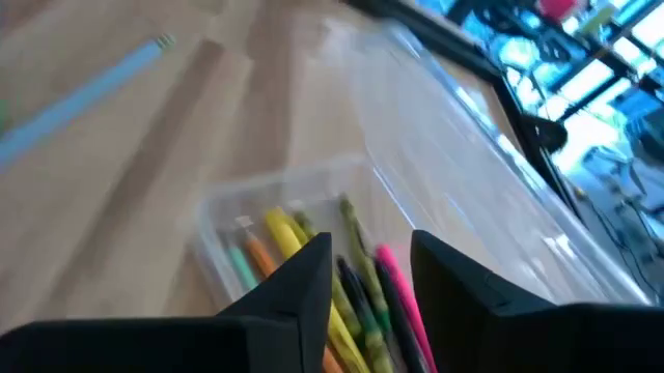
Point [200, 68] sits 25 cm from the camera.
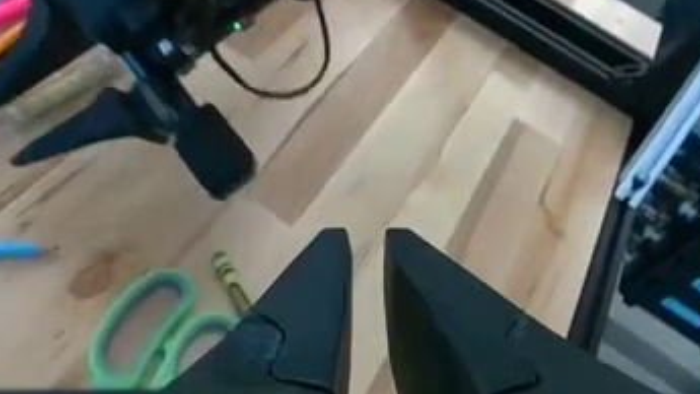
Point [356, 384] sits 37 cm from the camera.
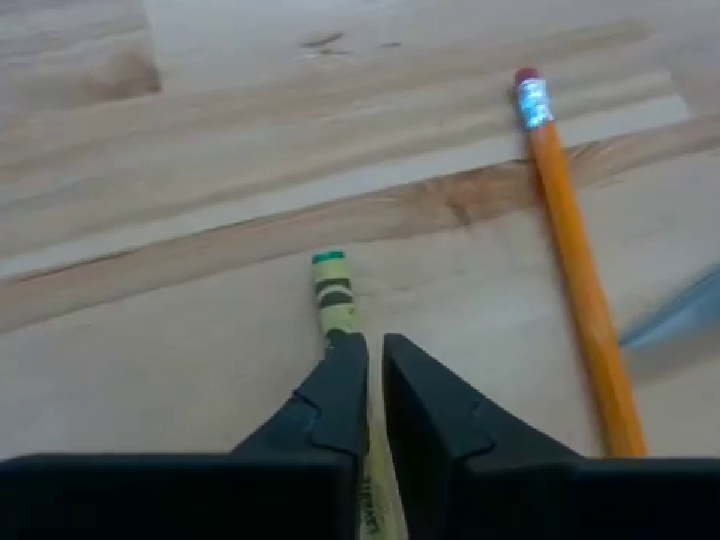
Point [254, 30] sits 14 cm from the camera.
